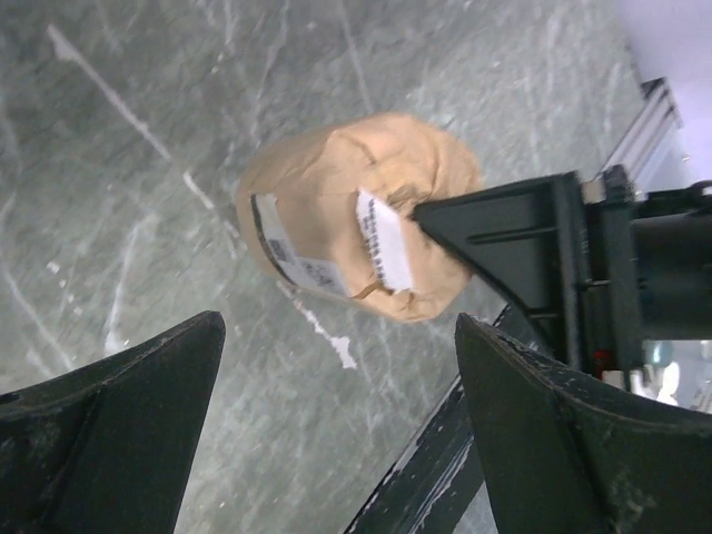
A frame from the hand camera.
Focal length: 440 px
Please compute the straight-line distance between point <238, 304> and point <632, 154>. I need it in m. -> 0.604 metres.
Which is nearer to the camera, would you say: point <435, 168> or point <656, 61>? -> Point <435, 168>.
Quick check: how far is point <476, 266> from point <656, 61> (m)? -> 0.665 metres.
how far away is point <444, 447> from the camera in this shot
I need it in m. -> 0.451 metres.
